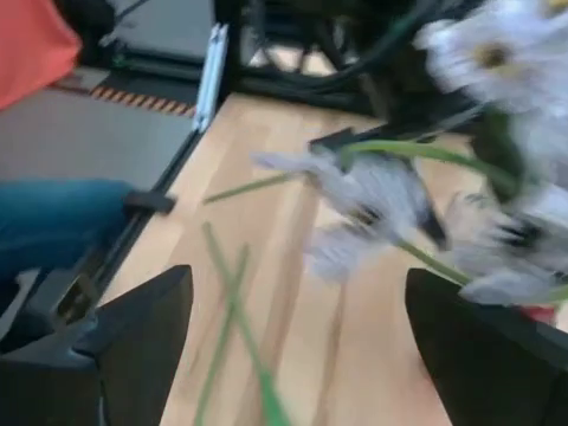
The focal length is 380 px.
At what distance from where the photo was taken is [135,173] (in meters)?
1.657

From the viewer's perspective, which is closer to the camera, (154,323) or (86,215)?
(154,323)

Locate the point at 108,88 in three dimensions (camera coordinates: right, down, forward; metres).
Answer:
(-0.985, -0.699, 2.091)

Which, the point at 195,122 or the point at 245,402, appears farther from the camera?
the point at 195,122

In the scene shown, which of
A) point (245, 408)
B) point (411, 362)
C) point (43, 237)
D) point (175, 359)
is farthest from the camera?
point (43, 237)

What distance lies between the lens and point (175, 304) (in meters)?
0.088

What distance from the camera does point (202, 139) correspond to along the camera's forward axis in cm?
53.7

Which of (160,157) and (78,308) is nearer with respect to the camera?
(78,308)

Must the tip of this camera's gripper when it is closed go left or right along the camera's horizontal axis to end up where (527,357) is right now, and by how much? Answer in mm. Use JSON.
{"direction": "right", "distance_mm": 35}

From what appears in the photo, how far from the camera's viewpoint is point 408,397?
1.056 feet

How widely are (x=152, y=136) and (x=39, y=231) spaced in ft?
4.709

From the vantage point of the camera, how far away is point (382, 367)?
0.337m

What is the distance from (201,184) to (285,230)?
0.126 meters

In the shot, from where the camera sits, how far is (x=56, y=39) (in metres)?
2.111

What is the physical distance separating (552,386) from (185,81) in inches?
25.32

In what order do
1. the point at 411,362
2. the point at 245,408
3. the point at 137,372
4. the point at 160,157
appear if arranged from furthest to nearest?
the point at 160,157 > the point at 411,362 > the point at 245,408 > the point at 137,372

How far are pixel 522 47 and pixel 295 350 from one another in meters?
0.293

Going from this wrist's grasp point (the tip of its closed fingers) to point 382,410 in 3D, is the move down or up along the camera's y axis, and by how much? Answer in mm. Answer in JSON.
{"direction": "down", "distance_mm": 142}

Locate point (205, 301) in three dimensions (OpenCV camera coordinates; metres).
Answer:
(-0.077, 0.086, 0.368)

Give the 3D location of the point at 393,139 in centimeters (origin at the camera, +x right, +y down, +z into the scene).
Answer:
(7.1, -4.8, 25.1)

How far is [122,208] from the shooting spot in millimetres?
444

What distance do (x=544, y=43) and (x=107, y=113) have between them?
84.49 inches

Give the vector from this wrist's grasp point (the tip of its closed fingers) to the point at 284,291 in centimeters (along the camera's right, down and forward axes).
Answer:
(-0.6, 5.9, 27.2)

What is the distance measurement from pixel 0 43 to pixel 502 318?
7.949ft

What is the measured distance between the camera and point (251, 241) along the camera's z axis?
1.382ft

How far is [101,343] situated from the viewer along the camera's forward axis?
0.196 feet

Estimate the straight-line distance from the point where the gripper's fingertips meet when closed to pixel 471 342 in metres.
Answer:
0.045
